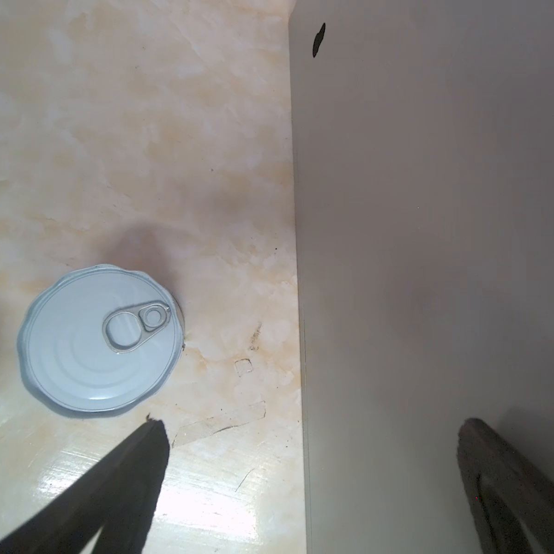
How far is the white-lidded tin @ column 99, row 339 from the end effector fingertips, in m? Approximately 0.129 metres.
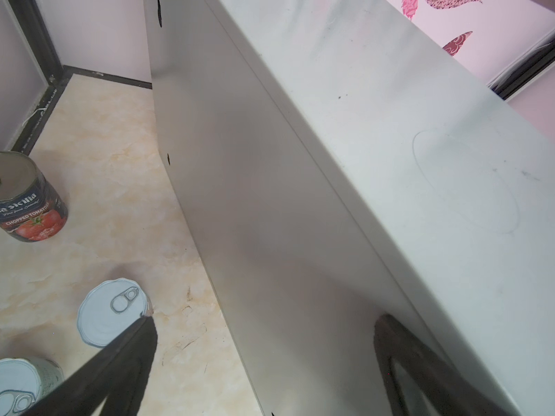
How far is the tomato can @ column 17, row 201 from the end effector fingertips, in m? Approximately 0.354 metres.
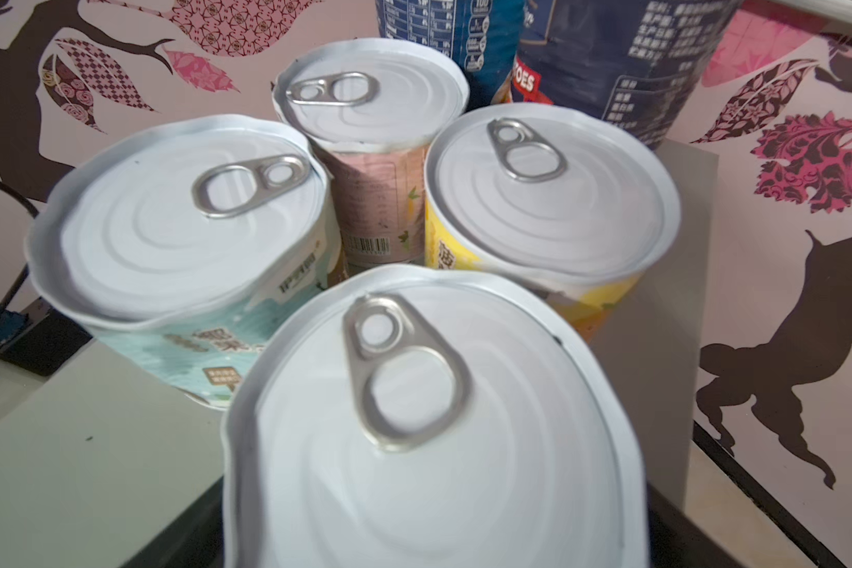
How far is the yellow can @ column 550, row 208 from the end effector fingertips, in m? Approximately 0.076 metres.
